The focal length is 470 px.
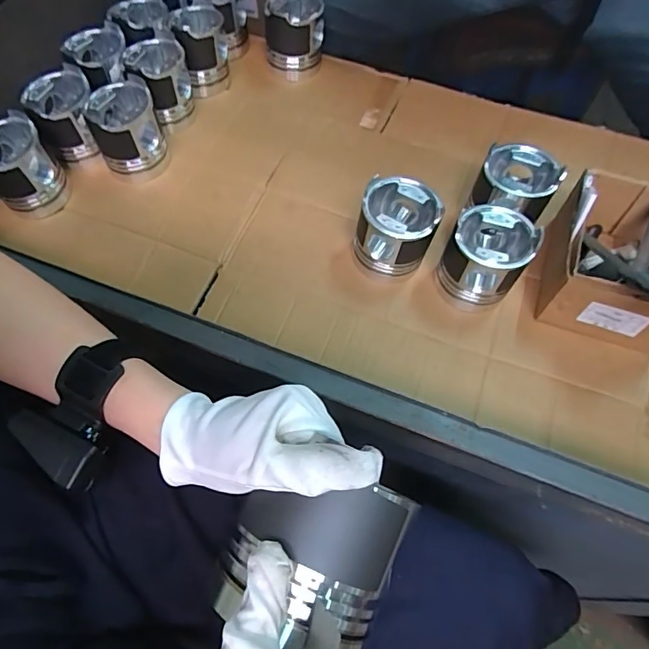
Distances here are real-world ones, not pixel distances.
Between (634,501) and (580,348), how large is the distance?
1.136ft

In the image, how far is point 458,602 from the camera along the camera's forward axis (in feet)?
0.947

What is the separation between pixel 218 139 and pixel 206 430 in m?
0.632

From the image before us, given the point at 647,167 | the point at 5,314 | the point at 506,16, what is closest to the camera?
the point at 5,314

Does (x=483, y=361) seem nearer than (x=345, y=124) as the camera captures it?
Yes

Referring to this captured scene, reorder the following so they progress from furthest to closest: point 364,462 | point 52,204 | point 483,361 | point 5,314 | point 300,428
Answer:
point 52,204
point 483,361
point 5,314
point 300,428
point 364,462

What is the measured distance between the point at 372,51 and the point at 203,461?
89.0 cm

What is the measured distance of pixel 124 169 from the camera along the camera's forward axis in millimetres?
715

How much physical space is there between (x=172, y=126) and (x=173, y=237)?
0.215 m

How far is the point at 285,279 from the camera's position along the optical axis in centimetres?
64.9

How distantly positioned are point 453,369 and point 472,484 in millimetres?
220

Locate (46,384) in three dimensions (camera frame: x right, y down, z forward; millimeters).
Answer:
(-190, 42, 306)

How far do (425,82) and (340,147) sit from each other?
0.775 ft

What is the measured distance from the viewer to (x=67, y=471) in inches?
10.72

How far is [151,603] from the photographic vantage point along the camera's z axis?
0.318 metres

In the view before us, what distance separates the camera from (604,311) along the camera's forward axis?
0.596m

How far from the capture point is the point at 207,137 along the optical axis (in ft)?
2.560

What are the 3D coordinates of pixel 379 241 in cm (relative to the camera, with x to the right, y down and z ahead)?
(6.8, -10.3, 62.7)

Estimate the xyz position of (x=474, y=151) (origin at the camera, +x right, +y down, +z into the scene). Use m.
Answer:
(0.237, -0.274, 0.813)

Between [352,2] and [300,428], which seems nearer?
[300,428]

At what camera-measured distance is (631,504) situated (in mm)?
313

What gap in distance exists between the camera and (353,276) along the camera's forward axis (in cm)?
66.1
